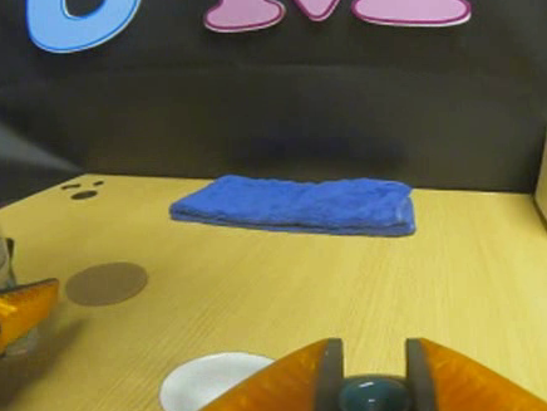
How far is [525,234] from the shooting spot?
405mm

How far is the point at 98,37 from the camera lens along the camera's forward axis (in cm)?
57.0

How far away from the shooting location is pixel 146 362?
0.275 metres

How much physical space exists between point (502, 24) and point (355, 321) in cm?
45.7

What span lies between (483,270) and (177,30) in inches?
22.95

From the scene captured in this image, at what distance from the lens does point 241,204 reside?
54.7 cm

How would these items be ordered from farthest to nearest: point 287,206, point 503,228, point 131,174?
point 131,174
point 287,206
point 503,228

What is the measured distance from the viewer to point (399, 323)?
295 mm

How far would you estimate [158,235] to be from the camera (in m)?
0.507

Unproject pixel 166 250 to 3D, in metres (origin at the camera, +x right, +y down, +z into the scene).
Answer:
(-0.140, 0.062, 0.467)

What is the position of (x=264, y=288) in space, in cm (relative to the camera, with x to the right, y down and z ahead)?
(-1.2, 9.2, 37.2)

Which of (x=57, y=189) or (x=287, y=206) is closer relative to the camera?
(x=287, y=206)

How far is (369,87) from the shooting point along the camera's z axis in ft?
1.659

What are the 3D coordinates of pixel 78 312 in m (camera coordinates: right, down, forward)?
(-0.220, 0.122, 0.347)

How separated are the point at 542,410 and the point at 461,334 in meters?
0.224

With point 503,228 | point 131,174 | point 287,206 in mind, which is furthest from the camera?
point 131,174

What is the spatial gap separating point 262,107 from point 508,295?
0.456m

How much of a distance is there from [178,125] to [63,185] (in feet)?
1.254

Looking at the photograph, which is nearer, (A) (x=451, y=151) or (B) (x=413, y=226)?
(B) (x=413, y=226)

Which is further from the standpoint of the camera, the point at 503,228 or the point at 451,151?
the point at 451,151

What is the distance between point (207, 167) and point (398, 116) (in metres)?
0.350

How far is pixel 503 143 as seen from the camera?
48.7 cm

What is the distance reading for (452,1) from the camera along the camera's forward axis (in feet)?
1.261
